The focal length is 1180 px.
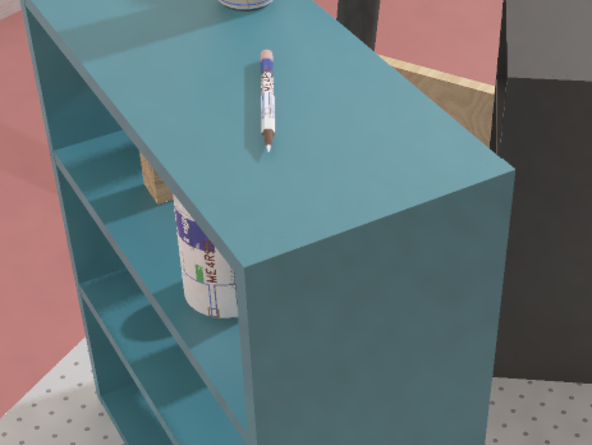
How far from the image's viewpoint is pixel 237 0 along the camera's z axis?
1.029m

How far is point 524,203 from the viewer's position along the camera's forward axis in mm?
1267

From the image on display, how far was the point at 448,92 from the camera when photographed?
166.7cm

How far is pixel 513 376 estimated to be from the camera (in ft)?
4.683

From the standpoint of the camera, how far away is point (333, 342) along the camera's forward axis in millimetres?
849

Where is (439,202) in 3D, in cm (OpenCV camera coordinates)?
(10.0, -1.4, 82.2)

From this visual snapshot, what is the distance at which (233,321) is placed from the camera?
3.229 ft

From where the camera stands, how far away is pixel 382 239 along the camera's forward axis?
81.5 centimetres

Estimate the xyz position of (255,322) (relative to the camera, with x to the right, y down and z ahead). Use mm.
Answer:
(-28, 68, 798)

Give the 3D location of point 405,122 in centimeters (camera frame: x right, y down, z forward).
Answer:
(8.3, -7.6, 89.6)

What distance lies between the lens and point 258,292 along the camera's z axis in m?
0.784

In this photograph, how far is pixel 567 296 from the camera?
1.339m
